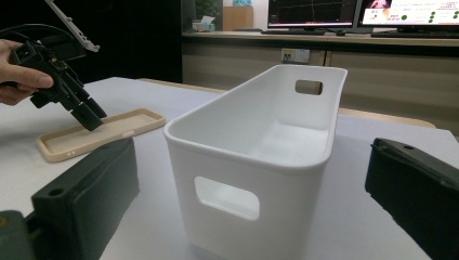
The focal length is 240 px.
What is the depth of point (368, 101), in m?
1.391
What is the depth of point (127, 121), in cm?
40.2
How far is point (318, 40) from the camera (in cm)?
110.1
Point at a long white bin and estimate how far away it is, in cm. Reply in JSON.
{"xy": [260, 134], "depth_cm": 32.9}
